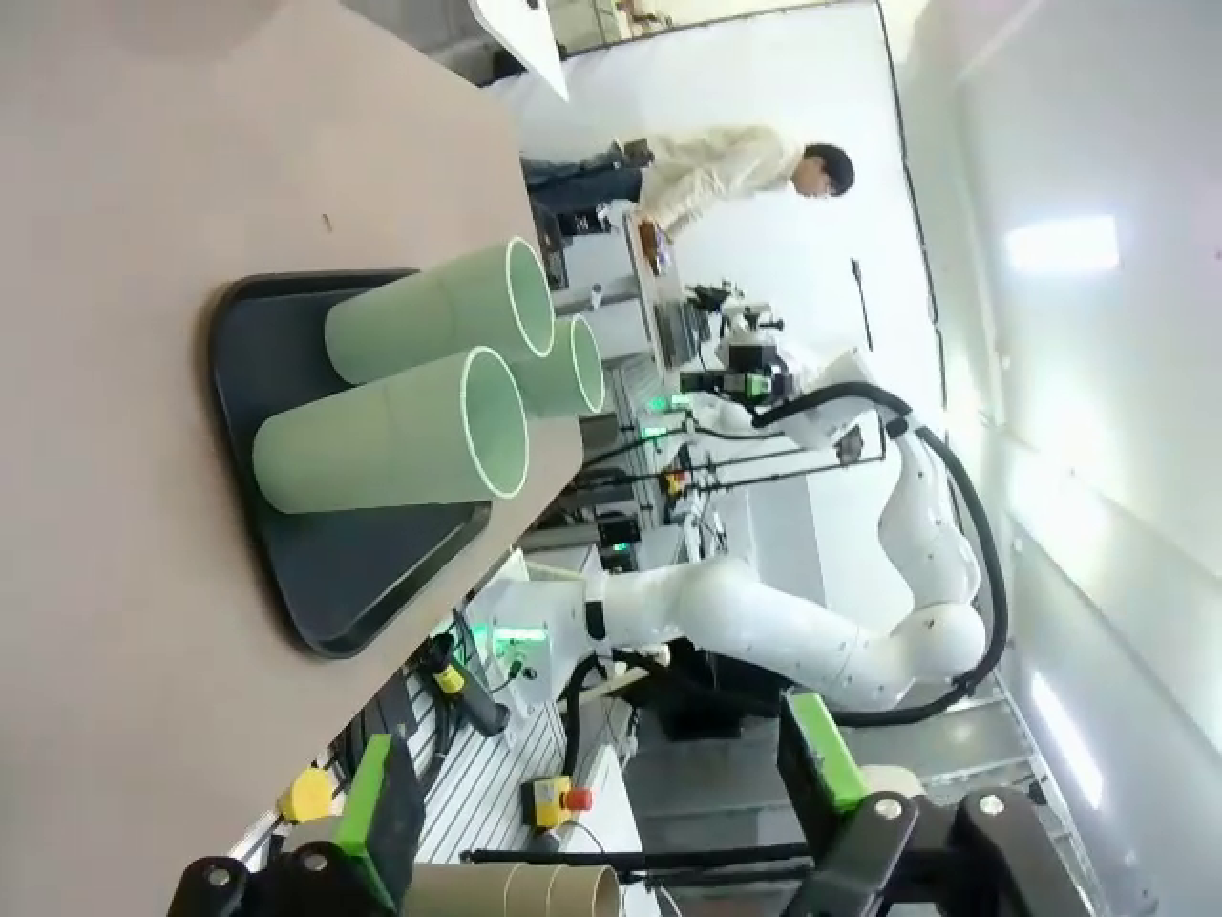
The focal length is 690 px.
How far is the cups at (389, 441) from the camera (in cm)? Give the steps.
Physical span ≈ 7.2 cm
Edges: (370, 382), (411, 505)
Span in the image = √((411 − 370)² + (505 − 382)²) = 130 px
Distance = focal length × physical span ÷ span in the image = 690 × 7.2 ÷ 130 = 38.2 cm
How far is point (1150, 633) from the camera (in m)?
2.365
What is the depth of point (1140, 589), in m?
2.442
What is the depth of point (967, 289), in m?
3.505
